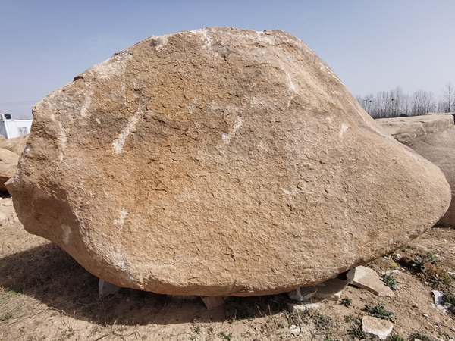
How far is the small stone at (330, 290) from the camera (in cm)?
240.4
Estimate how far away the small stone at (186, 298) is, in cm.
235.2
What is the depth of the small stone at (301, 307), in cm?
220.5
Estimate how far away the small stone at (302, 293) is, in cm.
227.1
